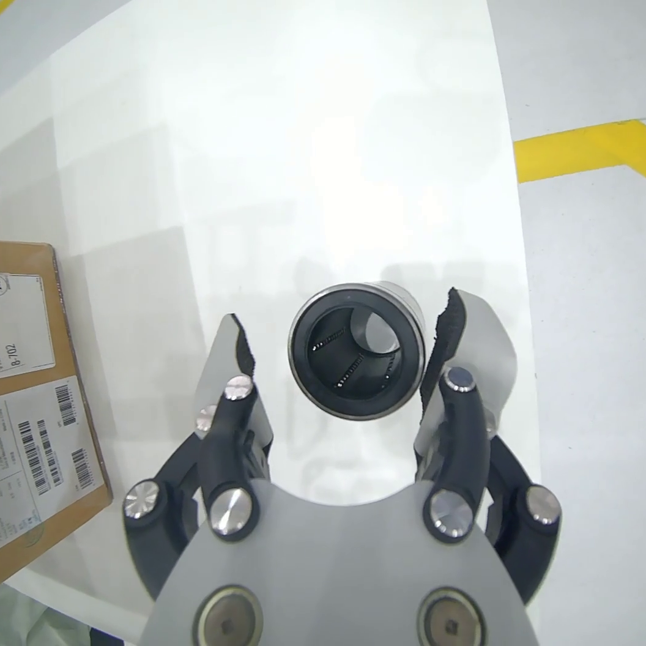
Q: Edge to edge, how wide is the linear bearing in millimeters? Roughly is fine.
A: 49
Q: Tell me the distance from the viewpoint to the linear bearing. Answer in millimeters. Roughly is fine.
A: 154
